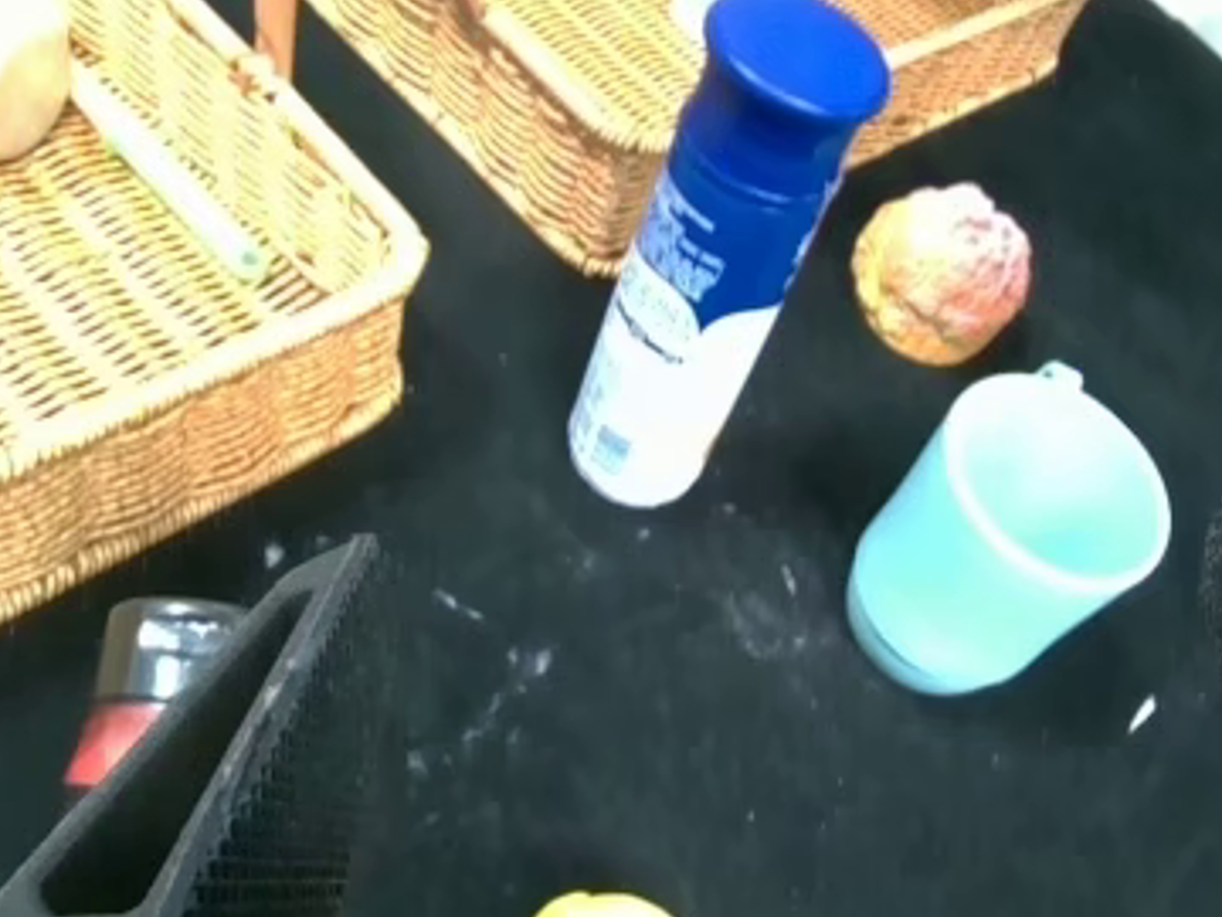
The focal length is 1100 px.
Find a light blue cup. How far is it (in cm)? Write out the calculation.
Location: (989, 609)
Edge pixels: (856, 634), (1128, 430)
Apparent size = sqrt((1128 - 856)^2 + (634 - 430)^2) = 340 px
True size ≈ 11.3 cm
Distance = focal length * true size / apparent size = 1100 * 11.3 / 340 = 36.6 cm
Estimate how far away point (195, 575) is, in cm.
33.4
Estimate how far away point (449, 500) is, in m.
0.377
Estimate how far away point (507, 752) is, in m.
0.337
